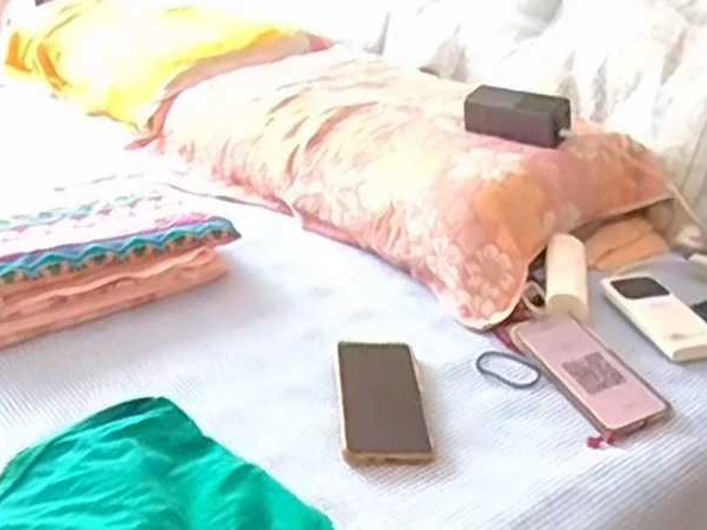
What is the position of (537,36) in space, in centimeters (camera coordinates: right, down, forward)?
(27.7, -34.4, 134.6)

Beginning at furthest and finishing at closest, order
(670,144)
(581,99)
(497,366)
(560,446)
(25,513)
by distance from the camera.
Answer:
(581,99)
(670,144)
(497,366)
(560,446)
(25,513)

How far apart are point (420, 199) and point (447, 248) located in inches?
3.13

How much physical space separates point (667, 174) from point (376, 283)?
0.429 m

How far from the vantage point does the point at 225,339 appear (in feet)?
3.001

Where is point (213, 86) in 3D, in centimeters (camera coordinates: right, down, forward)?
(-21.1, -27.0, 137.4)

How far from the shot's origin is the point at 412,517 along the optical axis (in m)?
0.687

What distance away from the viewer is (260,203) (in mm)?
1187

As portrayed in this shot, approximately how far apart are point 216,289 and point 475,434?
1.182ft

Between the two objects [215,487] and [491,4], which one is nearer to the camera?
[215,487]

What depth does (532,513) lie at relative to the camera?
69.9 centimetres

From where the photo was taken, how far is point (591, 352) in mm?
877

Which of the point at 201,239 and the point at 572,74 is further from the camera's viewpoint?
the point at 572,74

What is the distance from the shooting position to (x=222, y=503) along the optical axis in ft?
2.208

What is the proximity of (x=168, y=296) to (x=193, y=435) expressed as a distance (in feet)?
0.846

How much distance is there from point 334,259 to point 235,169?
0.269m

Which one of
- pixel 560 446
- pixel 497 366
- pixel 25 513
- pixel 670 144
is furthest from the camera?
pixel 670 144

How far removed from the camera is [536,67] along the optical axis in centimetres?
129.6

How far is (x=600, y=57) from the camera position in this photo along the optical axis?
4.100 ft

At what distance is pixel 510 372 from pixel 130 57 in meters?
1.028

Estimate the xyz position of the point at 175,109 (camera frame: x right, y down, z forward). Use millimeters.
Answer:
(-270, -236, 1384)

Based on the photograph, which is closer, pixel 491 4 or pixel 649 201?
pixel 649 201

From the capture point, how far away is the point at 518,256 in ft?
3.311
